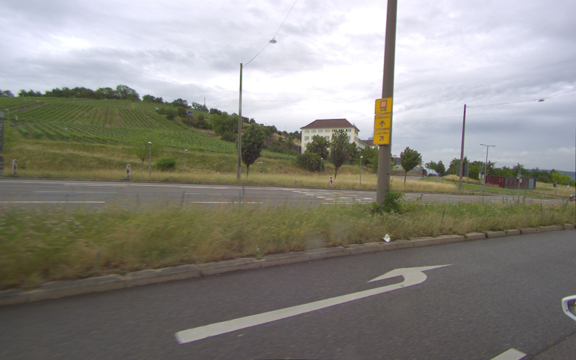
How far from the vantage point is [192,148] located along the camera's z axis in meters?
72.4

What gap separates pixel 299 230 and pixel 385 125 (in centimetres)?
487

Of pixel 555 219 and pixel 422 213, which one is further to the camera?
pixel 555 219

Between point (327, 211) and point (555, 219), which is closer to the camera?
point (327, 211)

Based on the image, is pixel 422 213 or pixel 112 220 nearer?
pixel 112 220

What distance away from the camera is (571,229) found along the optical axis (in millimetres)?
9889

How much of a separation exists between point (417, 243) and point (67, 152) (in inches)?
2006

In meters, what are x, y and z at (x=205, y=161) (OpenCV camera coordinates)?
(-16.02, -3.74, 55.93)

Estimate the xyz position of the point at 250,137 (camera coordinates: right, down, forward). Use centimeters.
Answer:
(-484, -522, 3631)

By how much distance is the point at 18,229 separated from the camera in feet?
14.9

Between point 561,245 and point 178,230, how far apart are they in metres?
9.01

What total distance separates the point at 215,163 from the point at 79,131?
38.4 m

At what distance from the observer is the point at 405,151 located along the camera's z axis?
47.3 meters

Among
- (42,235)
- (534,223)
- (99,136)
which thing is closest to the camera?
(42,235)

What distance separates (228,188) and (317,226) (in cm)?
1137

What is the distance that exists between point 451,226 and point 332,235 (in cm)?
428

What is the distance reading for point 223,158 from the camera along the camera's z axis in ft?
193

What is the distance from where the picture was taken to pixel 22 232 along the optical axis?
4.57 m

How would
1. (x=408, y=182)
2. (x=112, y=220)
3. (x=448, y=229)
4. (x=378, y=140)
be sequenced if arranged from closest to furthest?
1. (x=112, y=220)
2. (x=448, y=229)
3. (x=378, y=140)
4. (x=408, y=182)

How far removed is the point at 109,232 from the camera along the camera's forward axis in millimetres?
5301

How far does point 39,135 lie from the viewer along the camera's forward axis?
57.0m

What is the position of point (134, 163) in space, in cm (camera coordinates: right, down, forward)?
(-2383, -266, 4516)

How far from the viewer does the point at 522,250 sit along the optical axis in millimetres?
6640
